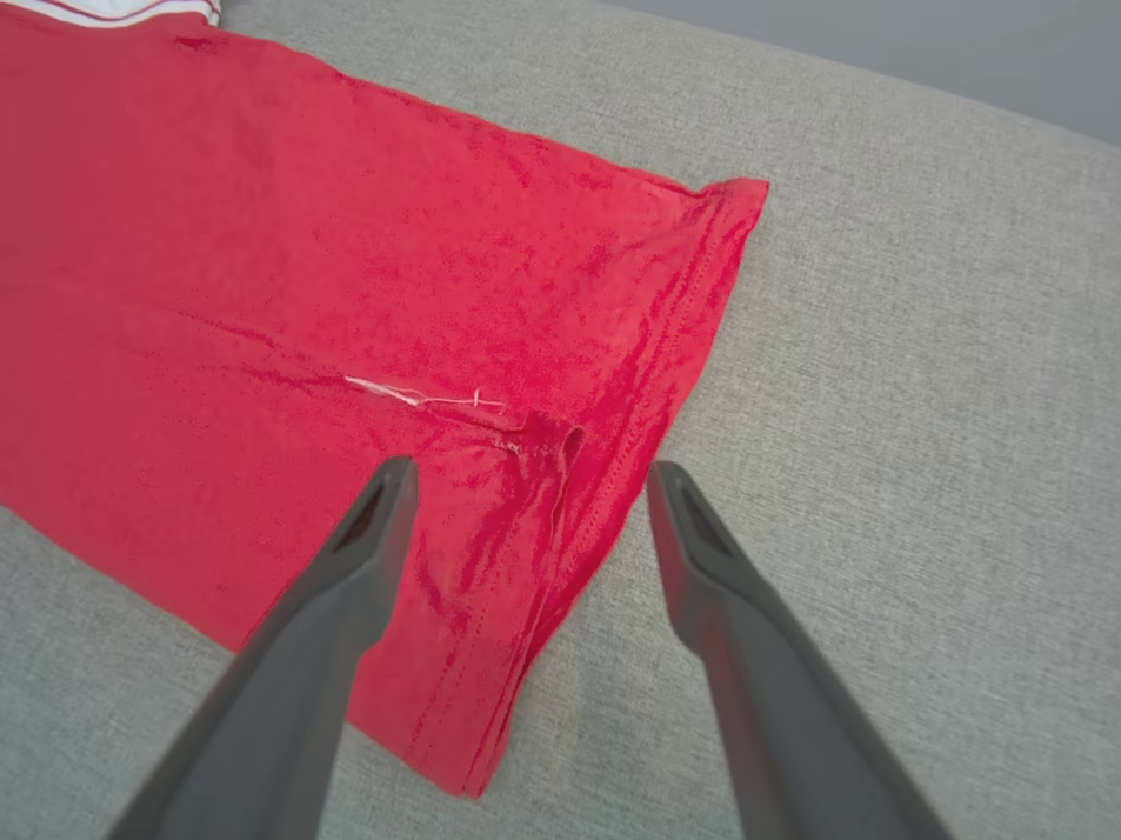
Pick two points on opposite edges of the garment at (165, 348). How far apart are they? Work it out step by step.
Physical size ~ 23.5 cm
Opposite edges: (65, 547), (313, 60)
Apparent size = sqrt((313 - 65)**2 + (547 - 60)**2) = 547 px
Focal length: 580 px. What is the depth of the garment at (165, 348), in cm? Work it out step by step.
Distance from the camera = focal length * physical size / apparent size = 580 * 23.5 / 547 = 24.9 cm
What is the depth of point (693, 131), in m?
0.26
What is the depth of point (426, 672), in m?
0.18
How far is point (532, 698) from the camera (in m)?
0.18
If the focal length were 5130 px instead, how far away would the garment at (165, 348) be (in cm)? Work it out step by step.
Distance from the camera = focal length * physical size / apparent size = 5130 * 23.5 / 547 = 220.4 cm
